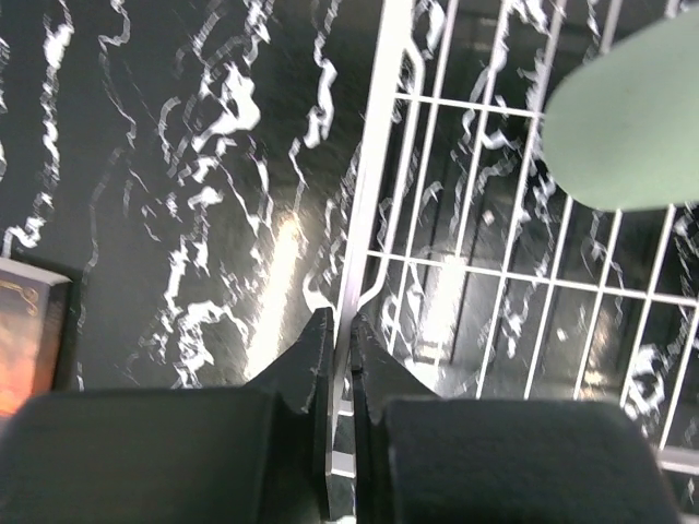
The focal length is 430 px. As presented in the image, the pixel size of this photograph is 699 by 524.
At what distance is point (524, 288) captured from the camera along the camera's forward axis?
273mm

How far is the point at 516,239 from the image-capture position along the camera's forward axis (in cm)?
26.9

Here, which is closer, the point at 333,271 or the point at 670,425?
the point at 670,425

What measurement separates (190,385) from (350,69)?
237 millimetres

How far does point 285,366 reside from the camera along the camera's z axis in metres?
0.094

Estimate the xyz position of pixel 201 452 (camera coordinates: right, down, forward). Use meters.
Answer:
(-0.012, 0.015, 0.035)

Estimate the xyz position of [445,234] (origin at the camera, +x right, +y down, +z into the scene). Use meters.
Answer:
(0.060, -0.020, 0.272)

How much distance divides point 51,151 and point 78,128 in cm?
2.5

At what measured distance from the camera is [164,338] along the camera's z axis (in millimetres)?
294

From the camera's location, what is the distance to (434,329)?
280 millimetres

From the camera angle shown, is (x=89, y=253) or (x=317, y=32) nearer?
(x=317, y=32)

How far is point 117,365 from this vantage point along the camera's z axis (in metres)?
0.299

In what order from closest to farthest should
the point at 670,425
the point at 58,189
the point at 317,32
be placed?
the point at 670,425
the point at 317,32
the point at 58,189

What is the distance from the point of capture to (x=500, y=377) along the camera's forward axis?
0.281 m

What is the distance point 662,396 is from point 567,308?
0.087 m

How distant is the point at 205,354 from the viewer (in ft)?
0.963

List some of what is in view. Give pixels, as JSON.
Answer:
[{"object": "green cup", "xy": [634, 120]}]
